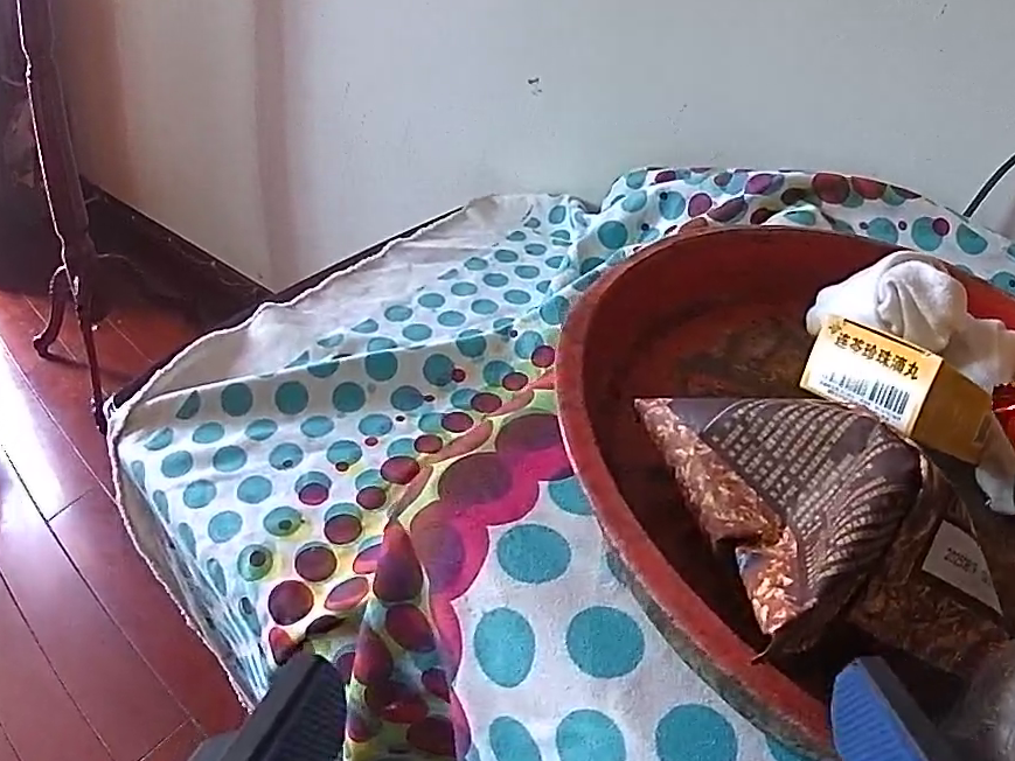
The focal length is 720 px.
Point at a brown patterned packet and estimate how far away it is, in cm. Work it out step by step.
Location: (804, 483)
Endpoints: (705, 534), (885, 428)
Apparent span = sqrt((885 - 705)^2 + (534 - 428)^2) = 209 px
True span: about 6.1 cm
Distance from the camera = focal length * true span / apparent span = 720 * 6.1 / 209 = 21.0 cm
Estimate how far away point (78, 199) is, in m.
0.945
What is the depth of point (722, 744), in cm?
19.4
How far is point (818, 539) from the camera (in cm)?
17.9
